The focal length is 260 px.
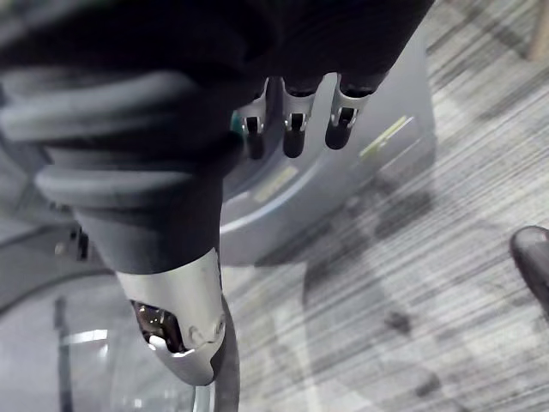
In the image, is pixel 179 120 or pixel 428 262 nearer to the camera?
pixel 179 120

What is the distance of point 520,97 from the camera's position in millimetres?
492

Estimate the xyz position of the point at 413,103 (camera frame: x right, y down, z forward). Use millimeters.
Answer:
(213, -164, 378)

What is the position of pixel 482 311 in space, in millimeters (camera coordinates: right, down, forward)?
(383, 171, 461)

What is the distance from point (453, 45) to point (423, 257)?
1.594ft

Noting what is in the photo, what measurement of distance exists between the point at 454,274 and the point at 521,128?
30.2 centimetres

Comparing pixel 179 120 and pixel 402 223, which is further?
pixel 402 223

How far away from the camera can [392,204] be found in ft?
1.933

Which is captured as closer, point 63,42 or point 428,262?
point 63,42

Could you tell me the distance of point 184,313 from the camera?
65 mm

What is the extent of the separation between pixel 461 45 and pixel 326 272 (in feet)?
1.969

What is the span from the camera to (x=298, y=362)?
63.7cm

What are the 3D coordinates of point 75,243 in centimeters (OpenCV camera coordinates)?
(-23.9, 3.4, 32.1)

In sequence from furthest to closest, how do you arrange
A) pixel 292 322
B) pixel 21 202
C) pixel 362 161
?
pixel 292 322 → pixel 362 161 → pixel 21 202

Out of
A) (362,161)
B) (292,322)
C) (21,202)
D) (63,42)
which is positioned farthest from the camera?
(292,322)

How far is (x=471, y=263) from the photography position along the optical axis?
48.5cm

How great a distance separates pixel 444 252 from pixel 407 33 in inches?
21.59

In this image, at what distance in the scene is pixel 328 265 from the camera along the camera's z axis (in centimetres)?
64.7

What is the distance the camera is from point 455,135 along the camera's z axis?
54.6 cm

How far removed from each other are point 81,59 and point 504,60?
0.760 metres

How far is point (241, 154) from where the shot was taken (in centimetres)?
7.4

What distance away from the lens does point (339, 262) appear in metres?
0.631

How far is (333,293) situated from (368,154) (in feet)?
1.152
